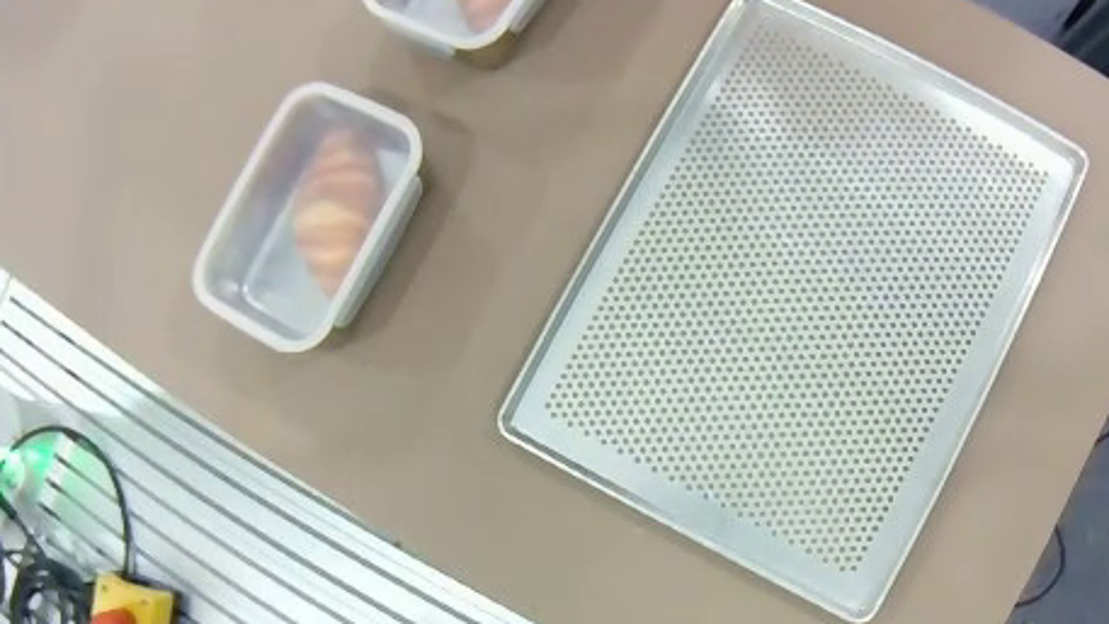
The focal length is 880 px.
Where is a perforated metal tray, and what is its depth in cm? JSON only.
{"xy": [775, 338], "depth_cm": 63.2}
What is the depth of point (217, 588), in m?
0.786
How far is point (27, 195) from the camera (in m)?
0.677
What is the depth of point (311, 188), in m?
0.628
